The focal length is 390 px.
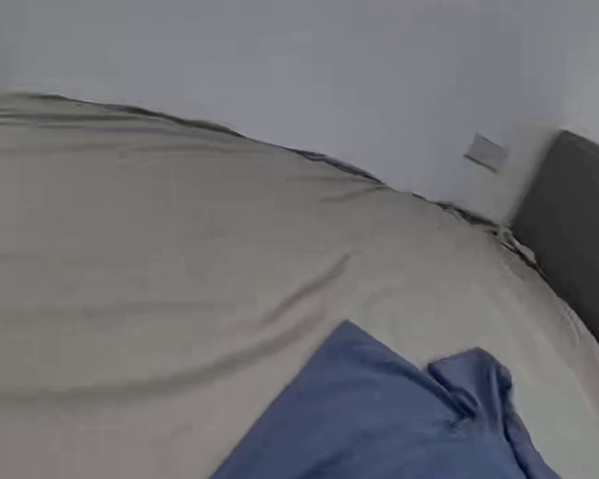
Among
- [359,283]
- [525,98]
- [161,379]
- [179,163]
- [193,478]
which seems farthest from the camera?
[525,98]

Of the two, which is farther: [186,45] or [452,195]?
[452,195]

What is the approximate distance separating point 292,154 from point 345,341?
870 mm

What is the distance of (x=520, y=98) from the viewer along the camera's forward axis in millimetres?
1306

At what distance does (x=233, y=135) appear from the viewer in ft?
4.125

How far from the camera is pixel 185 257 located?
56.5cm

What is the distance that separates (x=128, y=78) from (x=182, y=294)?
0.968 meters

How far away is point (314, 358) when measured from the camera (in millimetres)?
477

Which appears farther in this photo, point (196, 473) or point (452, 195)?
point (452, 195)

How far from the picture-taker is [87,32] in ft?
3.388

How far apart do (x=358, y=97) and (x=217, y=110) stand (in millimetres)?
462

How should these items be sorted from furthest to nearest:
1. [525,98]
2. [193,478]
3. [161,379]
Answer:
[525,98], [161,379], [193,478]

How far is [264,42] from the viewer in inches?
45.09

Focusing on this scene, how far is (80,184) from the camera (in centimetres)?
64.8

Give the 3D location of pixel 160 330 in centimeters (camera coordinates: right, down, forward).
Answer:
(-15.7, 10.3, 41.8)

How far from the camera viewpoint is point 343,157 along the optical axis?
1365 millimetres

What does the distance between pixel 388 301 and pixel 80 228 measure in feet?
1.726

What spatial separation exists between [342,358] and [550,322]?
2.564 ft

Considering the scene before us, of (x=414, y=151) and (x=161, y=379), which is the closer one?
(x=161, y=379)

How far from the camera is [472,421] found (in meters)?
0.485

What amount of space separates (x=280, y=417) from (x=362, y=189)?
938mm

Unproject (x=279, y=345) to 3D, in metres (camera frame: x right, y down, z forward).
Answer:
(-0.023, 0.132, 0.477)

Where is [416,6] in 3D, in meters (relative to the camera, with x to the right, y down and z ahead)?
(0.412, -0.760, 1.131)
